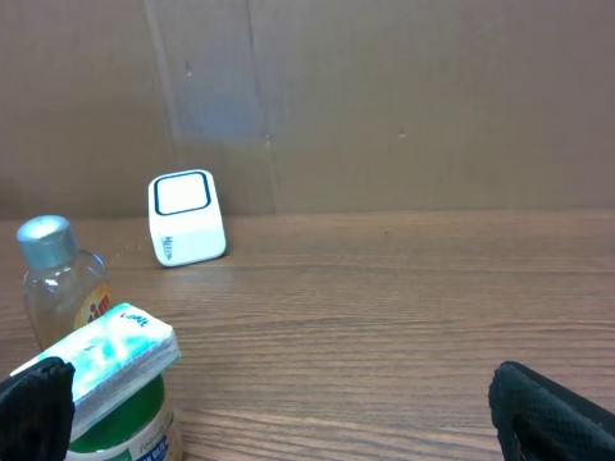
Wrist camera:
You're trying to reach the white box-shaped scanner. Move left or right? left
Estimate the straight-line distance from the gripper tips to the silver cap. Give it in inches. 8.8
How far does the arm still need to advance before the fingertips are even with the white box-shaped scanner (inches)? 15.7
